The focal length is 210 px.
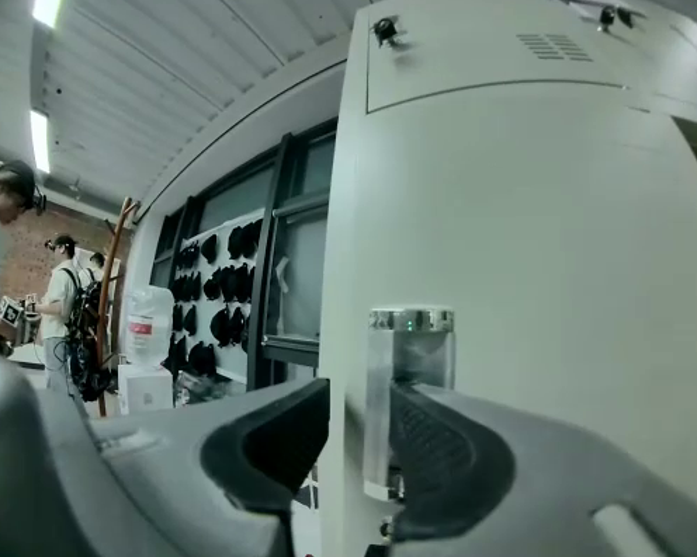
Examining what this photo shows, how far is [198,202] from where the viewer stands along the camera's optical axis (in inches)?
90.05

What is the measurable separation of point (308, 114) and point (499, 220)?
1.67 metres

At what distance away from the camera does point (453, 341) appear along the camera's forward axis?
0.375 ft

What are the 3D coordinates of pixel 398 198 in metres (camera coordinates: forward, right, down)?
(0.137, 0.034, -0.055)

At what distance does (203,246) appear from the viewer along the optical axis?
1.72 metres

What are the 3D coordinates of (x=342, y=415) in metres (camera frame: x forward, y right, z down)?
(0.128, -0.005, 0.092)

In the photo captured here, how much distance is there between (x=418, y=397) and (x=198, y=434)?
84mm

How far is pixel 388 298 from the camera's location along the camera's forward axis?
12.7cm

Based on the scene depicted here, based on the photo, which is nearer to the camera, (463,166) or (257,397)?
(257,397)

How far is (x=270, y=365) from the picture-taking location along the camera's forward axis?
118.2 cm

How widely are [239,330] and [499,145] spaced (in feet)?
5.04

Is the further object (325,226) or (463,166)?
(325,226)

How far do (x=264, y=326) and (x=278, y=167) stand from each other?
1.07 meters

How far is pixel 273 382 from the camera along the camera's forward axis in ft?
3.88

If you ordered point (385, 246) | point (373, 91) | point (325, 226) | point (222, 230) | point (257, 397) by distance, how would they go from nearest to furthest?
point (257, 397), point (385, 246), point (373, 91), point (325, 226), point (222, 230)

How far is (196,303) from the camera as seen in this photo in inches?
68.75

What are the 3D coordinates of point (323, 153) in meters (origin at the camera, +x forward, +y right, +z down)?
(1.465, -0.193, -0.946)

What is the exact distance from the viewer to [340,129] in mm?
178

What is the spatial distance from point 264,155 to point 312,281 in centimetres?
129.4

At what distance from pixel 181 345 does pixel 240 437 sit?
2421 millimetres

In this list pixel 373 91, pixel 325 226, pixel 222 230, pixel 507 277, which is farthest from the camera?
pixel 222 230

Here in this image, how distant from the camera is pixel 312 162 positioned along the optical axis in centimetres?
150.9
